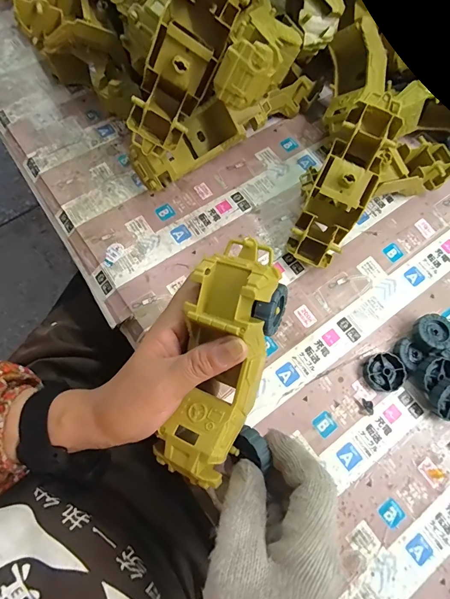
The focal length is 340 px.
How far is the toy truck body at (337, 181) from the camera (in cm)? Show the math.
Edge pixels: (379, 95), (295, 259)
Physical size ≈ 19.6 cm
Size in the image = sqrt((379 - 295)^2 + (259 - 95)^2) = 184 px
Depth = focal length * physical size / size in the image = 340 * 19.6 / 184 = 36.2 cm
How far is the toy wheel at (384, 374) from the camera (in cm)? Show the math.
Edge pixels: (362, 373), (407, 373)
Physical size ≈ 4.6 cm
Size in the image = 407 - 362 = 45 px
Depth = focal length * physical size / size in the image = 340 * 4.6 / 45 = 34.8 cm
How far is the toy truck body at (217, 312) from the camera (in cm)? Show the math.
Edge pixels: (251, 237), (177, 473)
Physical size ≈ 17.3 cm
Size in the image = sqrt((251 - 177)^2 + (473 - 237)^2) = 247 px
Depth = focal length * physical size / size in the image = 340 * 17.3 / 247 = 23.8 cm
